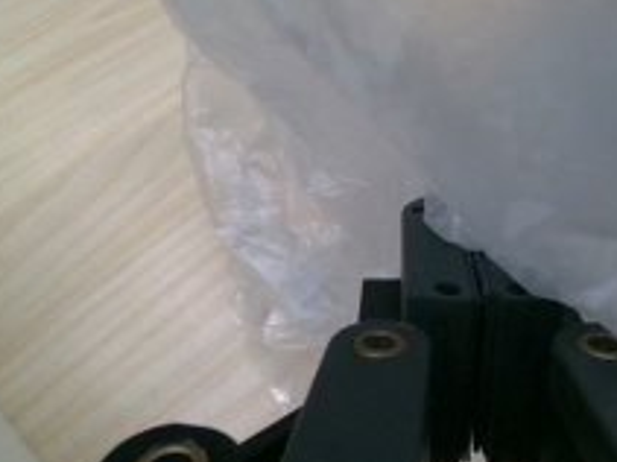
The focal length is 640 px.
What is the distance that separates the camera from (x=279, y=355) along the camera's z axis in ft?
0.632

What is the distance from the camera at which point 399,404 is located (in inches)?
2.52

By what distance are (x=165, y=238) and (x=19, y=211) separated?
0.052 meters

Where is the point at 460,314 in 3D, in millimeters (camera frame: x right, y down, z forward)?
(20, 11, 81)

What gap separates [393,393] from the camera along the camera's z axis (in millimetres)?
66

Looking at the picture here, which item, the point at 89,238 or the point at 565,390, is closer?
the point at 565,390

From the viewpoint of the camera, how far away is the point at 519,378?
8.1cm

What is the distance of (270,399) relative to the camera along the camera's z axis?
186 mm

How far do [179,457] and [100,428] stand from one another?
0.136 metres

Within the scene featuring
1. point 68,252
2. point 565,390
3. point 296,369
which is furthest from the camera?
point 68,252

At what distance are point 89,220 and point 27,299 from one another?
0.031 metres

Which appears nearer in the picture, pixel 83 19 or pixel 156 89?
pixel 156 89

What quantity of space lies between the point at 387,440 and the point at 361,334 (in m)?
0.019

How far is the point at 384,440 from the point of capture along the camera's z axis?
5.9 cm

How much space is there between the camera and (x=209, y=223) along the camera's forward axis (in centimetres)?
21.9

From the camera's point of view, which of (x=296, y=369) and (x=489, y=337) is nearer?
(x=489, y=337)

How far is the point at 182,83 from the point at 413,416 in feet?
0.681

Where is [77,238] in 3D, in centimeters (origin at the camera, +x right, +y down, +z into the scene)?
(-7.4, 0.3, 22.3)

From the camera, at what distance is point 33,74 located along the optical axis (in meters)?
0.266

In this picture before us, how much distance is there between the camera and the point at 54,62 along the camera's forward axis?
0.878 feet

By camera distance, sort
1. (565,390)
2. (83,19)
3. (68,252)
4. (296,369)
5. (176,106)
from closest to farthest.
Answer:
(565,390) → (296,369) → (68,252) → (176,106) → (83,19)

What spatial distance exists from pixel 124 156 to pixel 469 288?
0.179m

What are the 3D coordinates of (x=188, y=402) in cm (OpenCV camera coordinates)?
(-3.4, 4.9, 18.9)
